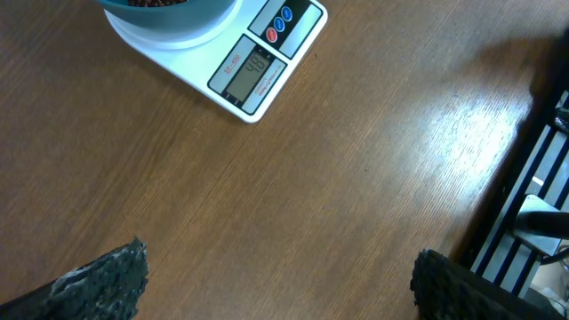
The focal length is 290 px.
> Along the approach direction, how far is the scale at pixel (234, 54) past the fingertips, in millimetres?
242 mm from the fingertips.
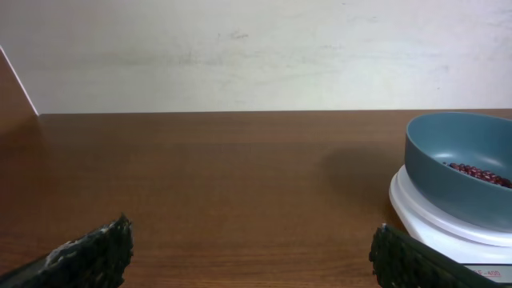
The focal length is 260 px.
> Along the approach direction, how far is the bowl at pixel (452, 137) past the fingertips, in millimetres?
243 mm from the fingertips.
